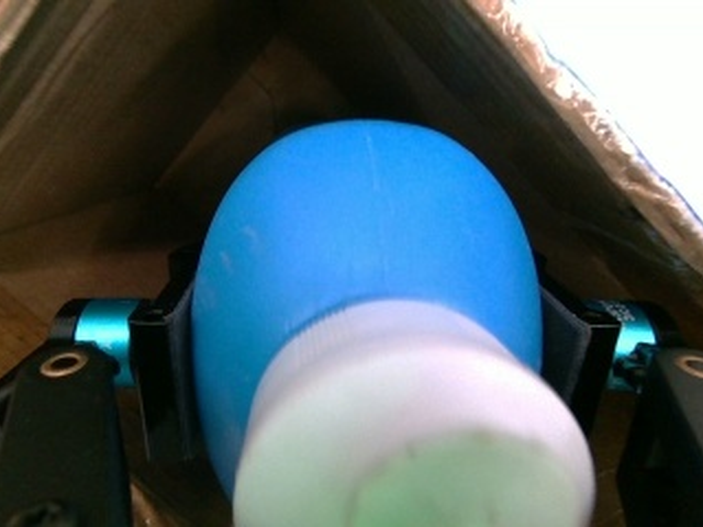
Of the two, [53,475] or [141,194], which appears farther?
[141,194]

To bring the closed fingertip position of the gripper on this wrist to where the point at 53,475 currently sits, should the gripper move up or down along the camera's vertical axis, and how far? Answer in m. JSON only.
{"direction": "down", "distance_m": 0.018}

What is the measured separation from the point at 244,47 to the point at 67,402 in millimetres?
157

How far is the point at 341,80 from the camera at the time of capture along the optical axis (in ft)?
0.699

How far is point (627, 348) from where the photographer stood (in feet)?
0.286

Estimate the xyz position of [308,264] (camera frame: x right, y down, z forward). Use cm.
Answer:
(-0.7, 0.0, 7.7)

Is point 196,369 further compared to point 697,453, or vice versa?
point 196,369

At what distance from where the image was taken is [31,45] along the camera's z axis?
65 mm

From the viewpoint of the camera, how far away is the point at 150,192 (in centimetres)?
21.0

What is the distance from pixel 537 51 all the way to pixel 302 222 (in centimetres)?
4.3

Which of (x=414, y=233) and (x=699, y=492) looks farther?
(x=414, y=233)

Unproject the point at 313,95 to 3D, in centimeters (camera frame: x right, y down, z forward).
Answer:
(-1.8, -7.6, 21.4)

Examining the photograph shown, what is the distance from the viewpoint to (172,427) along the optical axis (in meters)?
0.081

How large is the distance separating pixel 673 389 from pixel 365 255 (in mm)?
47

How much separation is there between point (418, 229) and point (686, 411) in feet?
0.145

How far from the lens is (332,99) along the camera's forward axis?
0.215 meters

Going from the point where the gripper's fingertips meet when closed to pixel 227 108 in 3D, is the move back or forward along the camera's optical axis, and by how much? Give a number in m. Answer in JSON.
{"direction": "forward", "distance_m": 0.099}

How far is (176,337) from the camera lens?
81 mm

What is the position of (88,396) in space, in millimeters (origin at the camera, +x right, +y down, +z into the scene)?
(-36, 18, 62)

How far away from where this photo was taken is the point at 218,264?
85mm

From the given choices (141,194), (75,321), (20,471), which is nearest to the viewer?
(20,471)

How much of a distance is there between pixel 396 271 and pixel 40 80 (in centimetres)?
6.6

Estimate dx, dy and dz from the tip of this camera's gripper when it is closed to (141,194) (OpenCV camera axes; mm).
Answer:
(-93, -37, 90)

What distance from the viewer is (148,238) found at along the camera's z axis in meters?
0.185

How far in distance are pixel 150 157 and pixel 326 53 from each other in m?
0.090

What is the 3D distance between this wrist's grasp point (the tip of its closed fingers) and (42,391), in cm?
6.8

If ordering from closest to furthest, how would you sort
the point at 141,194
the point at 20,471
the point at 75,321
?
the point at 20,471 → the point at 75,321 → the point at 141,194
